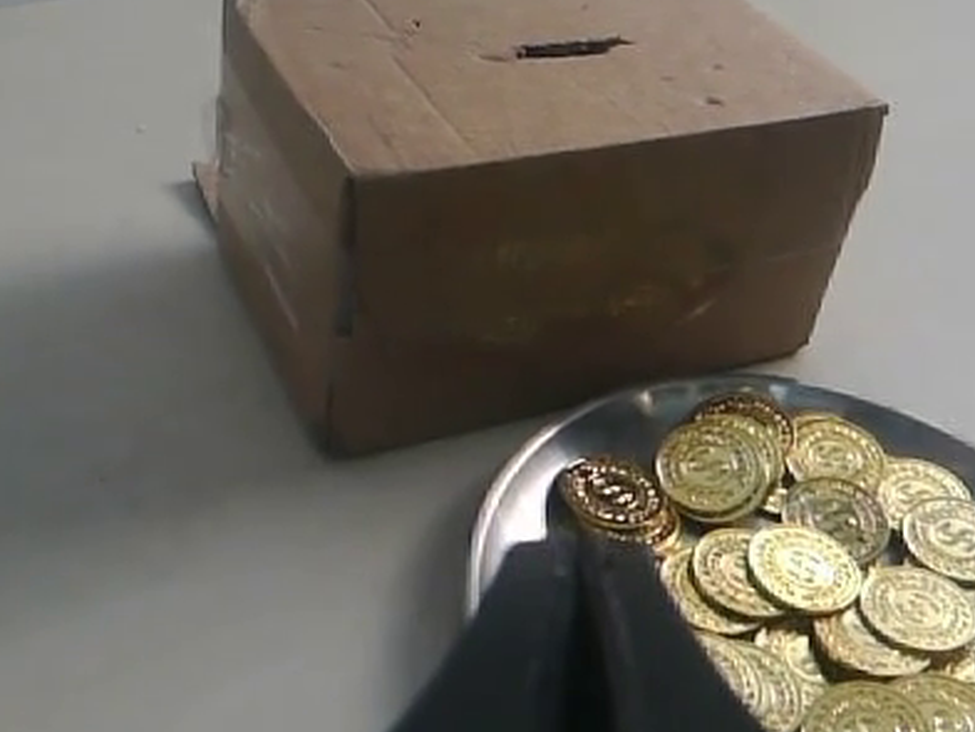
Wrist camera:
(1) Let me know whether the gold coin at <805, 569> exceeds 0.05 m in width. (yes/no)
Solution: No.
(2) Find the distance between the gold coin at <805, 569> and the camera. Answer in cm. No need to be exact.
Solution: The gold coin at <805, 569> sits 37 cm from the camera.
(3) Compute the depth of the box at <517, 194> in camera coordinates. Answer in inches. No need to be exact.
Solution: The box at <517, 194> sits 14 in from the camera.
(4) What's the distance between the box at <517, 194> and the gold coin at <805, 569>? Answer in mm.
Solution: distance from the box at <517, 194> to the gold coin at <805, 569> is roughly 143 mm
